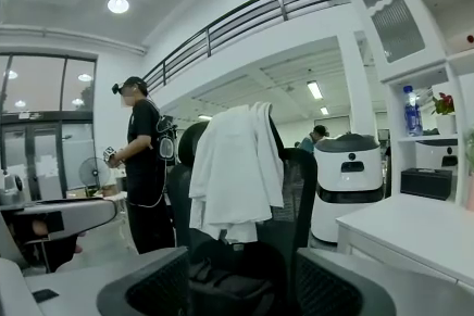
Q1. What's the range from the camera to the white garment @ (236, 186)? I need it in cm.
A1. It's 41.6 centimetres away.

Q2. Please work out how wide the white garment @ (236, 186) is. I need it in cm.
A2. That'd be about 26.6 centimetres.

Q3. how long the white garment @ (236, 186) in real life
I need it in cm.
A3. around 39.1 centimetres

